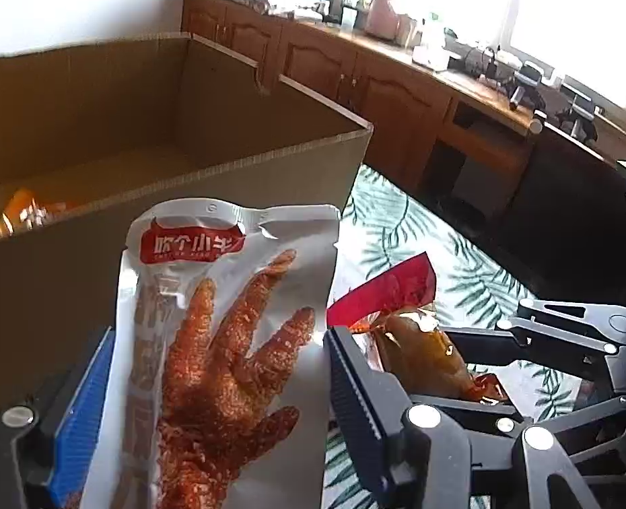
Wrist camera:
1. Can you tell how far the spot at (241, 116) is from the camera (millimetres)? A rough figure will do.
Approximately 347 mm.
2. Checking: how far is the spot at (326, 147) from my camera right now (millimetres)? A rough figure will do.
The depth is 236 mm.
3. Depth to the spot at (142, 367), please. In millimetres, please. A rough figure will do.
It's 106 mm away.
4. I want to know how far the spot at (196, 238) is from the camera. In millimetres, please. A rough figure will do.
135 mm, roughly.
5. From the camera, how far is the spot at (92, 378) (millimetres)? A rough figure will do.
About 86 mm.
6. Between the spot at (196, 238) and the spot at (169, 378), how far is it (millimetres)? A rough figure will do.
Approximately 52 mm.
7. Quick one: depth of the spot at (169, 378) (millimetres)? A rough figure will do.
Somewhere near 101 mm.
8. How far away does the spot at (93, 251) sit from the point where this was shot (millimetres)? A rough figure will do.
About 152 mm.
